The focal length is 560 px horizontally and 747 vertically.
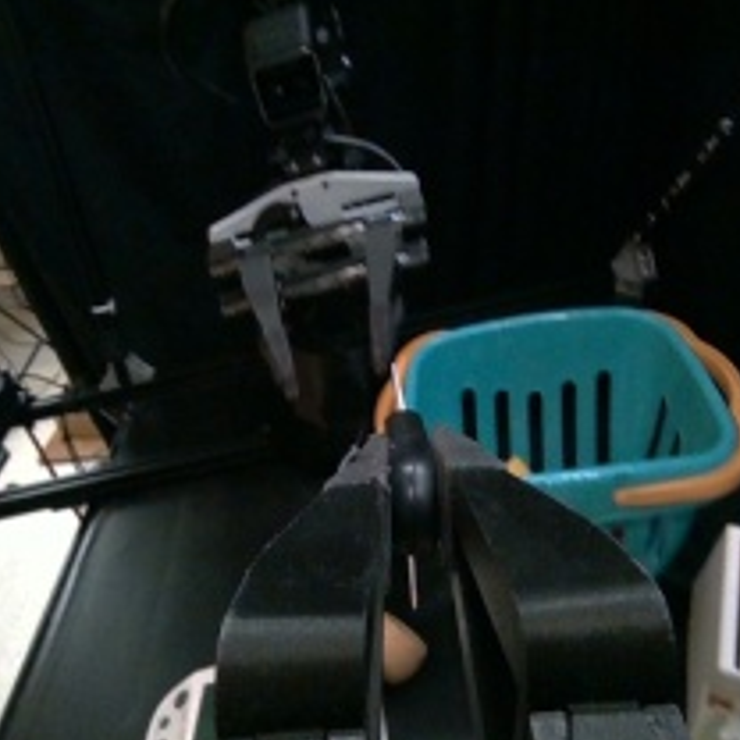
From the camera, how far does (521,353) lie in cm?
56.9

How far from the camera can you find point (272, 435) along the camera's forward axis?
0.68m

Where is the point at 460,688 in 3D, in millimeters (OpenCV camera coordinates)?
(75, 197, 451)

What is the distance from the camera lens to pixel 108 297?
0.74 metres

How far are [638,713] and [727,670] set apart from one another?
0.33 meters

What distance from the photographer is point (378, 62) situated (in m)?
0.70

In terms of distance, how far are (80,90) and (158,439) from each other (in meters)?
0.33

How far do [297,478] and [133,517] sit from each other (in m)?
0.19

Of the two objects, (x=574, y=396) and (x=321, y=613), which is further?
(x=574, y=396)

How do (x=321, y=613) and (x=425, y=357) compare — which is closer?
(x=321, y=613)

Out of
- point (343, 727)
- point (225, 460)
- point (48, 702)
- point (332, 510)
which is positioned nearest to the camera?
point (343, 727)

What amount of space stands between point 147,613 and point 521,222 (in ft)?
1.99

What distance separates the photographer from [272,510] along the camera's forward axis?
2.027ft

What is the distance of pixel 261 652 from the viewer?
0.07 metres

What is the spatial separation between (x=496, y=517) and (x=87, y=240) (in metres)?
0.73

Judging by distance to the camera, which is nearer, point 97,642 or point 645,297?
point 97,642

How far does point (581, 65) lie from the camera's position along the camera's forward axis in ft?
2.32

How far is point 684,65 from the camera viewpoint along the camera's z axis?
27.79 inches

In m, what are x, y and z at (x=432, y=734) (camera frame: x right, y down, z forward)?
(0.049, 0.214, 0.428)

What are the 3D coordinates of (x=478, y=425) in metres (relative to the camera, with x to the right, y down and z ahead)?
(0.114, 0.044, 0.585)

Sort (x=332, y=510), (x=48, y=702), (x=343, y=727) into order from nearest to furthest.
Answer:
(x=343, y=727), (x=332, y=510), (x=48, y=702)

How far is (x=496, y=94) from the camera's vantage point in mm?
709

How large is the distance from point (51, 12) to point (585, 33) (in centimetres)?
62.2
